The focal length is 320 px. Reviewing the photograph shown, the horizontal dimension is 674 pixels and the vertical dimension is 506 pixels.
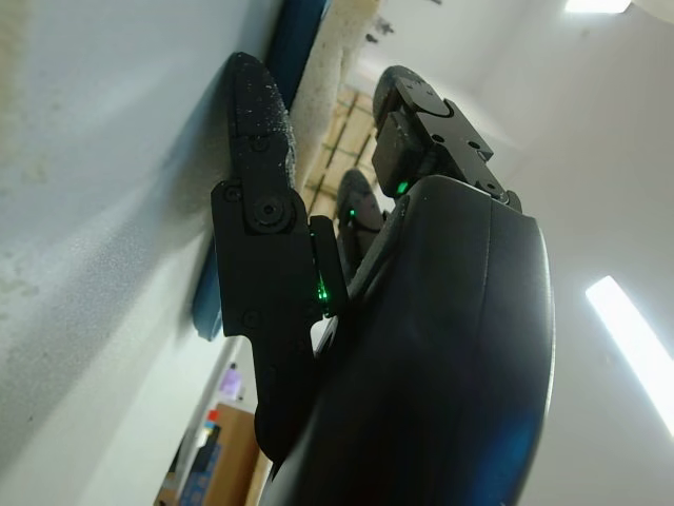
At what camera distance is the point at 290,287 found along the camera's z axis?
0.077 metres

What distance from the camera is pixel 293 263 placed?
0.255 feet

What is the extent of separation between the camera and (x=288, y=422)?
6.9 centimetres
